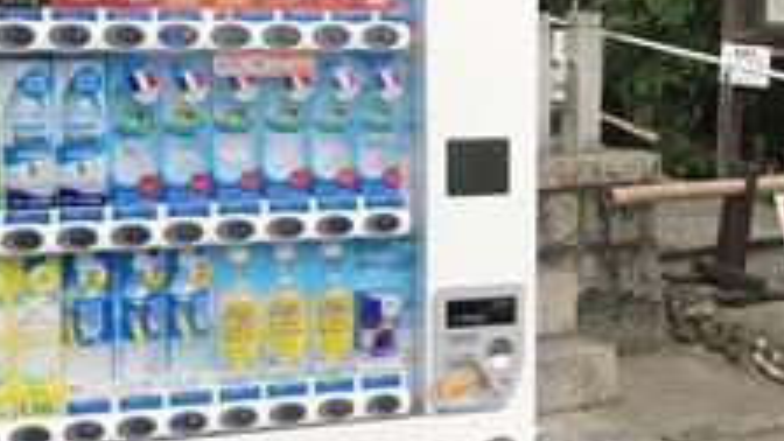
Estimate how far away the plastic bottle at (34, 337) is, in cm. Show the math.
Opposite edges: (37, 257), (37, 417)
Actual size ~ 26.4 cm
Size in the image = 417 - 257 = 160 px
Focal length ~ 1360 px
Distance from the camera = focal length * actual size / size in the image = 1360 * 26.4 / 160 = 224.4 cm
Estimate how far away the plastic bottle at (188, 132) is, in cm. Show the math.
Opposite edges: (186, 61), (186, 204)
Actual size ~ 24.1 cm
Size in the image = 204 - 61 = 143 px
Distance from the camera = focal length * actual size / size in the image = 1360 * 24.1 / 143 = 229.2 cm
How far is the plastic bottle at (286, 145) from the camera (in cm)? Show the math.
Opposite edges: (286, 75), (284, 200)
Actual size ~ 21.6 cm
Size in the image = sqrt((286 - 284)**2 + (200 - 75)**2) = 125 px
Distance from the camera = focal length * actual size / size in the image = 1360 * 21.6 / 125 = 235.0 cm
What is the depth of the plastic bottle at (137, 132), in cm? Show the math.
Opposite edges: (134, 59), (134, 204)
Actual size ~ 24.2 cm
Size in the image = 204 - 59 = 145 px
Distance from the camera = focal length * actual size / size in the image = 1360 * 24.2 / 145 = 227.0 cm
